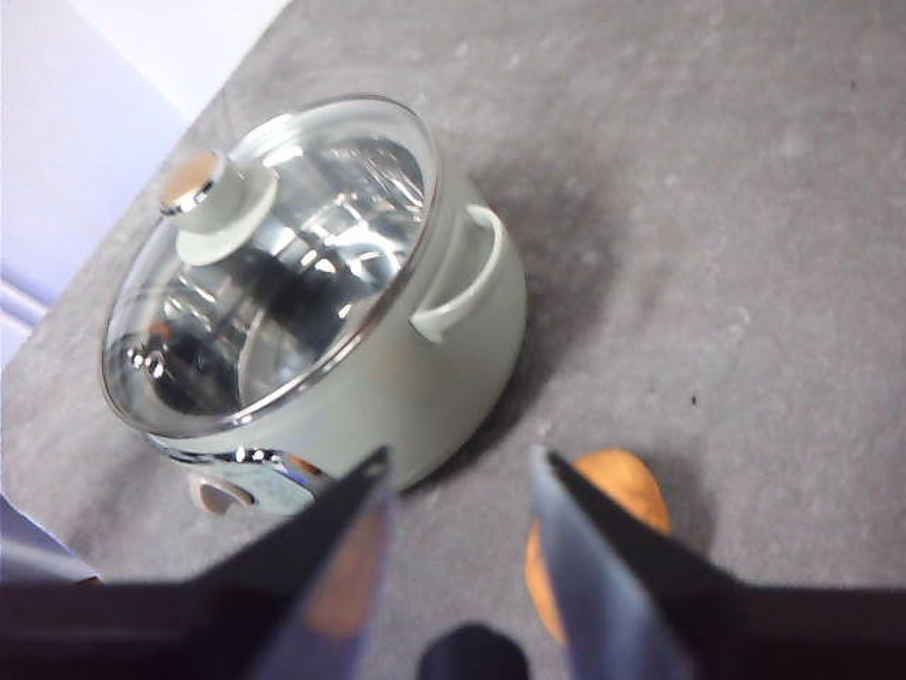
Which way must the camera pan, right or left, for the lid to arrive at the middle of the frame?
left
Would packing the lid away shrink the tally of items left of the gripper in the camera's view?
yes
